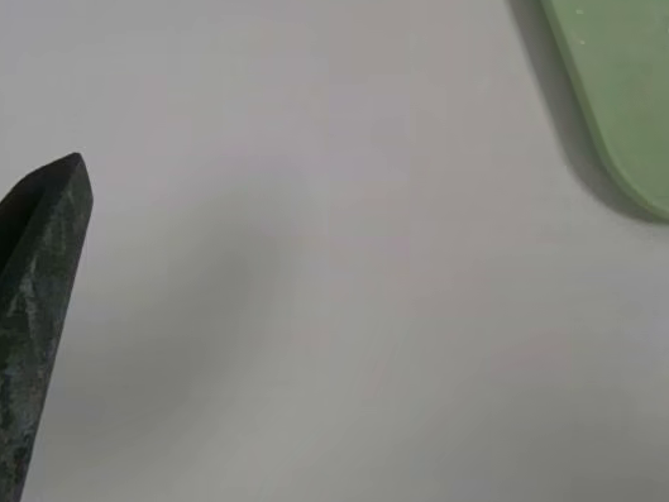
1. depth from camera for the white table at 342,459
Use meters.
0.250 m
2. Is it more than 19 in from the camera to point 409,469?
no
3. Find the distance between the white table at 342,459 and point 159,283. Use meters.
0.078 m
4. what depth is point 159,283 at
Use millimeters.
255 mm
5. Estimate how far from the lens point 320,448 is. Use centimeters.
25.0 cm
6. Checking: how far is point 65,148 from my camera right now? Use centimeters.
26.0 cm
